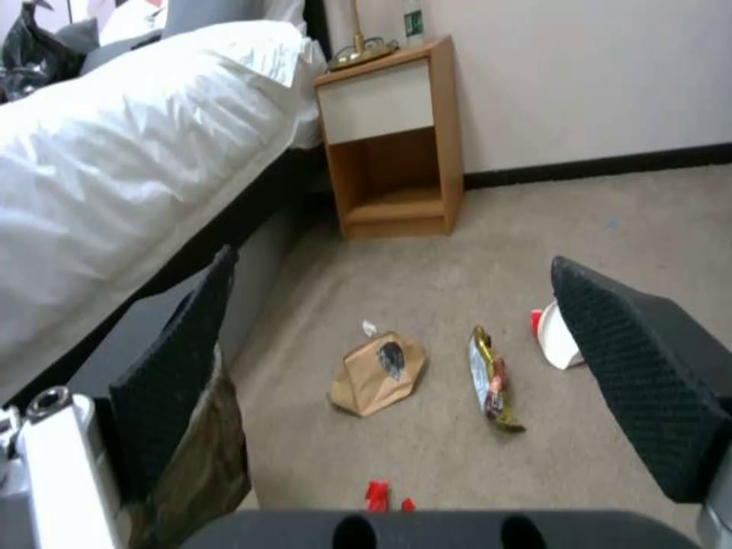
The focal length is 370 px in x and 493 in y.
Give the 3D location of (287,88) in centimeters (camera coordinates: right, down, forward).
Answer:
(-21.0, -37.0, 98.1)

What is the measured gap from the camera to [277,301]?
1.15 metres

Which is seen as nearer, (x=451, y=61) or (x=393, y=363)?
(x=393, y=363)

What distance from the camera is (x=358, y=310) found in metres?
1.01

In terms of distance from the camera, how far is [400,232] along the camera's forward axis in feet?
4.23

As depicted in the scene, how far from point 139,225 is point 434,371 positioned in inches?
23.97

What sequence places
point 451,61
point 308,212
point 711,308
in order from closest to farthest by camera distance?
point 711,308, point 451,61, point 308,212

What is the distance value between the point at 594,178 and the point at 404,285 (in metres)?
0.76

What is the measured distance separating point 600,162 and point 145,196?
1.34 metres

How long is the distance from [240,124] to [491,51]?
83.7 centimetres

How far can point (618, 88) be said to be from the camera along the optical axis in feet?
3.79

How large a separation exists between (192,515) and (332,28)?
52.00 inches

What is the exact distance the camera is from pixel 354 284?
3.672 ft

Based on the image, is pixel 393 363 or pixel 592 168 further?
pixel 592 168

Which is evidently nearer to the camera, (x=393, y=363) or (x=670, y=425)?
(x=670, y=425)

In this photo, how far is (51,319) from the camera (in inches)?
22.59

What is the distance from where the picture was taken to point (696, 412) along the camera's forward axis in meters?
0.07

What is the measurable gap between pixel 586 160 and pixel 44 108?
1.44m

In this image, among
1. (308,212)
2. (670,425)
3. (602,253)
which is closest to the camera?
(670,425)

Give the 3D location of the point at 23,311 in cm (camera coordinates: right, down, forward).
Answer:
(-50.2, 3.8, 54.1)

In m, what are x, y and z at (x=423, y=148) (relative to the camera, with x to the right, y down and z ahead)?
(0.207, -0.358, 1.393)

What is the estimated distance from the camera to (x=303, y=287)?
3.851 ft

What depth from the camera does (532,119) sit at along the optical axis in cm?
127.7
